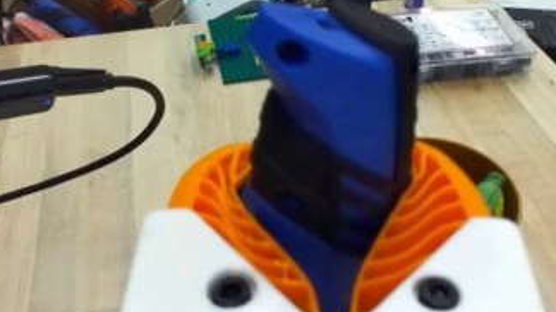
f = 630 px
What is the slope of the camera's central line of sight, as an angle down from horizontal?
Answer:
41 deg.
